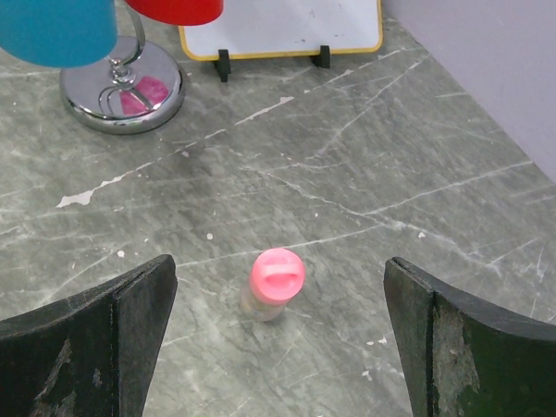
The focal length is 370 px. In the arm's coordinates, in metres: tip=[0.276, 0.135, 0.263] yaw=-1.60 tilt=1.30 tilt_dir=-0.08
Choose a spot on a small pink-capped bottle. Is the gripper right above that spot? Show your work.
Small pink-capped bottle: pixel (276, 282)
Going straight down, the gripper lands at: (243, 331)
Gap right in the image ≈ 0.015 m
Gap up in the image ≈ 0.022 m
Image right, in the arm's axes = (cos(yaw), sin(yaw)) = (cos(-1.60), sin(-1.60)) = (-0.029, -1.000)
Image up, in the arm's axes = (-sin(yaw), cos(yaw)) = (1.000, -0.029)
Move = gap right × image right + gap up × image up = 0.015 × (-0.029, -1.000) + 0.022 × (1.000, -0.029) = (0.022, -0.016) m
Target = tip + move = (0.276, 0.135) + (0.022, -0.016) = (0.298, 0.119) m
Distance to move = √(0.022² + (-0.016)²) = 0.027 m
Lined up (within 0.02 m)? 0.027 ≥ 0.02, so no
